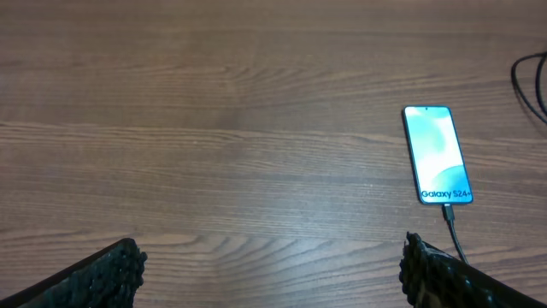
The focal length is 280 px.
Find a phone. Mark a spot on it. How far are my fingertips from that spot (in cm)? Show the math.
Where the fingertips would meet: pixel (271, 252), depth ≈ 9.5 cm
Phone: pixel (443, 184), depth ≈ 39.9 cm
Ahead = object depth - fingertip depth = 39.9 - 9.5 = 30.4 cm
Right of the fingertips ≈ 24.5 cm
Down from the fingertips ≈ 0.9 cm
Distance = sqrt(ahead^2 + right^2 + down^2) = sqrt(30.4^2 + 24.5^2 + 0.9^2) = 39.1 cm
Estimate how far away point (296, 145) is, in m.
0.429
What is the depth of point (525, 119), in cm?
44.8
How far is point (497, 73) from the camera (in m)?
0.482
